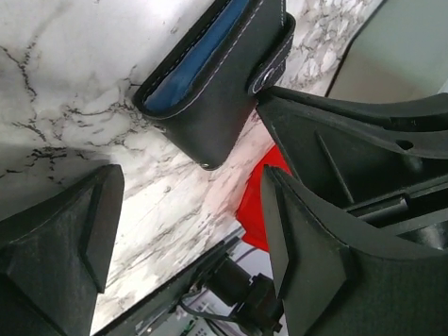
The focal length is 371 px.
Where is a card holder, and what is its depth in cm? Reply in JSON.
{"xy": [218, 76], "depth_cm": 14.1}
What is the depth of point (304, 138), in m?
0.210
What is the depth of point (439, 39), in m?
0.413
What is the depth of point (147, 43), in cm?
12.1
